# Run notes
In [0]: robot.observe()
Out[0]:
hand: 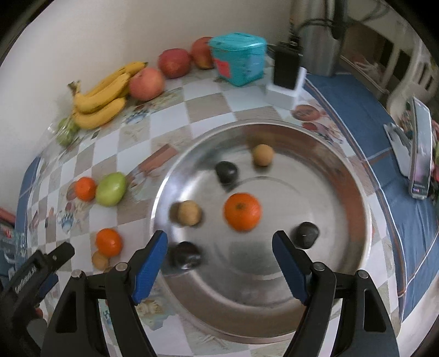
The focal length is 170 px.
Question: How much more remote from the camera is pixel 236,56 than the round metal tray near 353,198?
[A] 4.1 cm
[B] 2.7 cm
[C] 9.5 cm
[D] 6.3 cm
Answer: D

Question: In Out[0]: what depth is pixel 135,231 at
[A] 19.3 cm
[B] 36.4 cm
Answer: A

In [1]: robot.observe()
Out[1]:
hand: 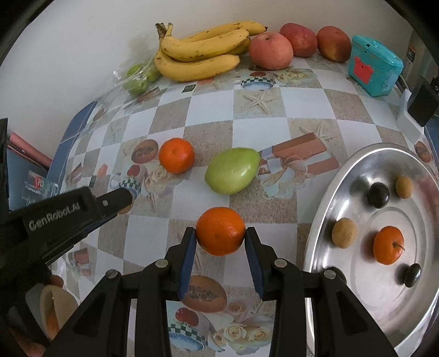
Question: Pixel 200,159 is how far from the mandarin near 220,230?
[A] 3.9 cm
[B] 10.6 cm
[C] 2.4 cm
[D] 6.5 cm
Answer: B

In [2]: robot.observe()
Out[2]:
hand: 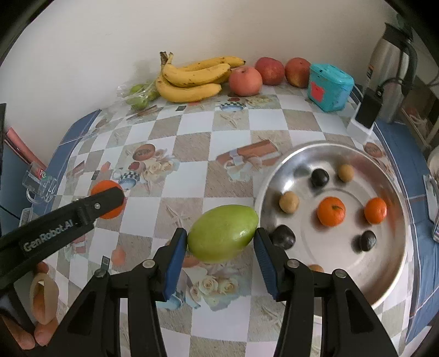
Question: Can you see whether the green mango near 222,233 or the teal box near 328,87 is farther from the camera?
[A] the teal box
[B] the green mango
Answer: A

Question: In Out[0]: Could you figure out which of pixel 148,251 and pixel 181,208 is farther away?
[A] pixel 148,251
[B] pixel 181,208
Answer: B

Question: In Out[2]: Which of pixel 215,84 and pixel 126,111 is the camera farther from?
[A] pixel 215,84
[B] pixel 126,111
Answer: B

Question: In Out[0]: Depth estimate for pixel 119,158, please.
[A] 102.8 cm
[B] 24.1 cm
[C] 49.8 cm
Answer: B

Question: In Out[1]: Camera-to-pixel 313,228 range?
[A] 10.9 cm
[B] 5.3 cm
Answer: A

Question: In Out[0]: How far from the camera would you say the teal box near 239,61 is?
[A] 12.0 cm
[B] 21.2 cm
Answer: B

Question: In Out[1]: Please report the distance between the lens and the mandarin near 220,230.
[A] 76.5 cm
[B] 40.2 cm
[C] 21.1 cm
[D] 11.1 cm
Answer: D

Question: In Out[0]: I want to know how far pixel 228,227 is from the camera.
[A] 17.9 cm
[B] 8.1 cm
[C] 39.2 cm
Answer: A

